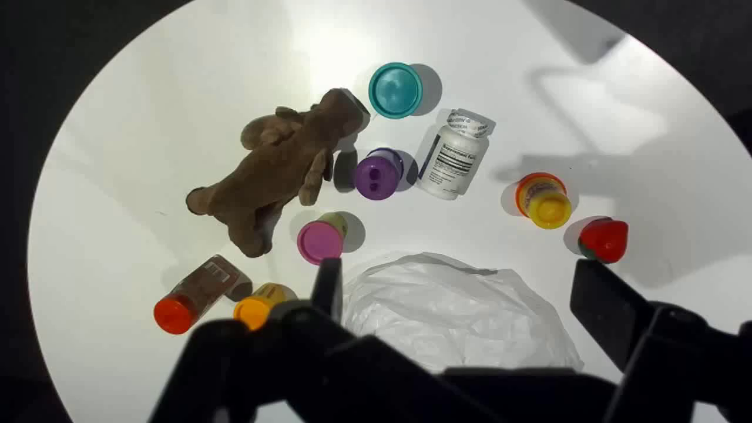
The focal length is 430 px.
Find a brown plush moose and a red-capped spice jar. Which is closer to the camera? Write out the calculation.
Brown plush moose: at (291, 138), depth ≈ 43.0 cm
Red-capped spice jar: at (200, 289), depth ≈ 48.0 cm
Comparison: 43.0 < 48.0
Closer to the camera: brown plush moose
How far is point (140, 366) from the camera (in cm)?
63.6
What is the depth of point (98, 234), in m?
0.572
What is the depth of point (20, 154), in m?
1.461
